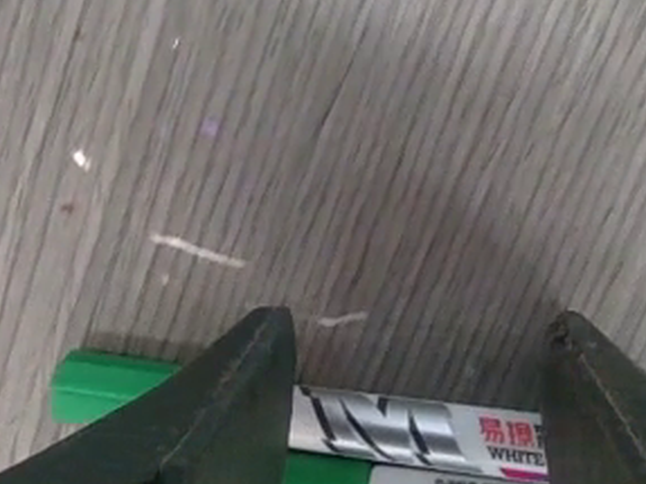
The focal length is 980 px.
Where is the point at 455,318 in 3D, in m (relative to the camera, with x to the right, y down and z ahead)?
(0.021, 0.012, 0.153)

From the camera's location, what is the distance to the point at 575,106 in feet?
0.459

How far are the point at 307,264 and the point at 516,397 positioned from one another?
0.039 meters

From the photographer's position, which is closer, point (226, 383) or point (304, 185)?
point (226, 383)

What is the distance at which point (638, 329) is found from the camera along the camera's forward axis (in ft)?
0.471

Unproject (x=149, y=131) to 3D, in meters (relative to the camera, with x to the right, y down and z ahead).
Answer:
(-0.028, -0.018, 0.162)

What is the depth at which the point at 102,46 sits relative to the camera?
162mm

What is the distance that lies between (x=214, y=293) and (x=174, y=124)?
0.093ft

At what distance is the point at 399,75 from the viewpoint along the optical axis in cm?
14.7

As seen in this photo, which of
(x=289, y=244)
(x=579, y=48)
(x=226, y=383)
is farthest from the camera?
(x=289, y=244)

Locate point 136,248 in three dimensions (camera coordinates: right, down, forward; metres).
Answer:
(-0.031, 0.001, 0.167)

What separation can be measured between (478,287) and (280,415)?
3.7cm

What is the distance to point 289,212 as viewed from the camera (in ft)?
0.517

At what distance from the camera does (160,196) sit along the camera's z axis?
0.164 metres

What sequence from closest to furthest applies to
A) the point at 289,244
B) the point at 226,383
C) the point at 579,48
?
the point at 226,383
the point at 579,48
the point at 289,244

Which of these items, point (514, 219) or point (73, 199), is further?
point (73, 199)

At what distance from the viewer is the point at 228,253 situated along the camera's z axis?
162 mm

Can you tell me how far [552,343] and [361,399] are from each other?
0.035m

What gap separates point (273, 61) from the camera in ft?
0.502

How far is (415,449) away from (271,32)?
69mm

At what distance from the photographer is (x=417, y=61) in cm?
14.6

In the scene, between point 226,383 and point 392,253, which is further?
point 392,253
